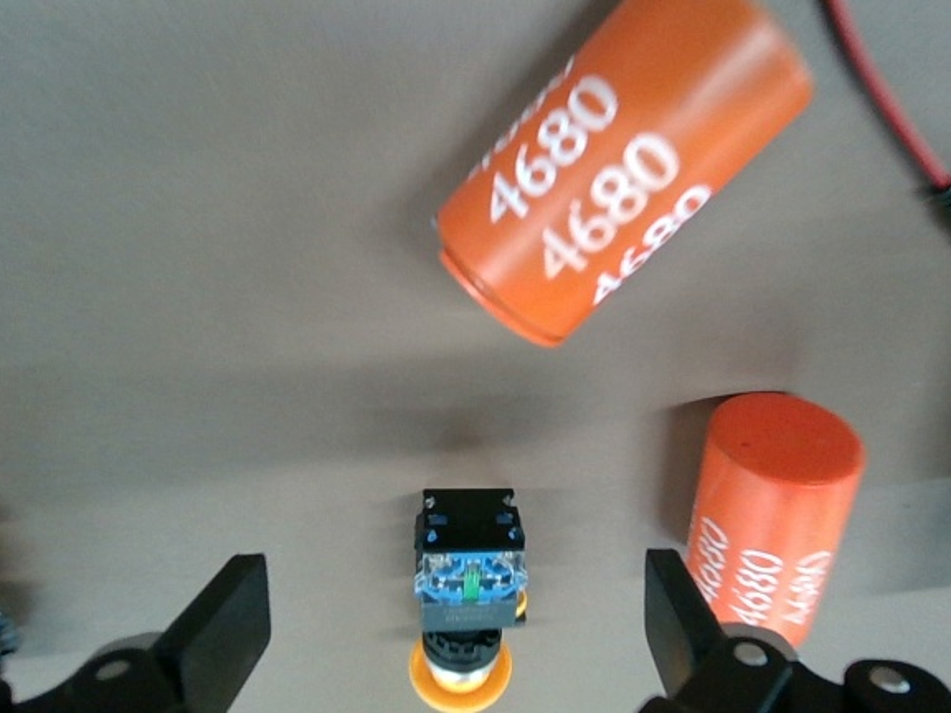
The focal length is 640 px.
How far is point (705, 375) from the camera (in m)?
0.213
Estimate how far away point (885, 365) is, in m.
0.219
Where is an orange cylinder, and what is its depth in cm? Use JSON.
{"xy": [684, 84], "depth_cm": 12.5}
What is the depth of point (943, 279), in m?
0.203
